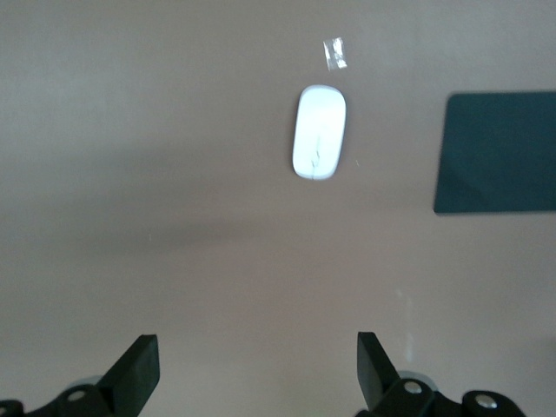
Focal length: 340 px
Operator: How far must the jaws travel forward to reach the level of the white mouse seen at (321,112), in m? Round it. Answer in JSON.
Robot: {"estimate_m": 0.26}
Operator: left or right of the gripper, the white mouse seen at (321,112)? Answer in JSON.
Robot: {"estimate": "right"}
